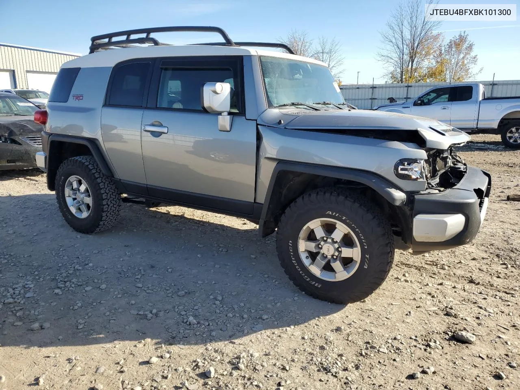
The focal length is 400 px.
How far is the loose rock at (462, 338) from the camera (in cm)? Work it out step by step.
Opposite edges: (453, 333), (475, 340)
Actual span ≈ 15.9 cm
Span in the image = sqrt((475 - 453)^2 + (340 - 333)^2) = 23 px
Depth = focal length * actual span / span in the image = 400 * 15.9 / 23 = 276.5 cm
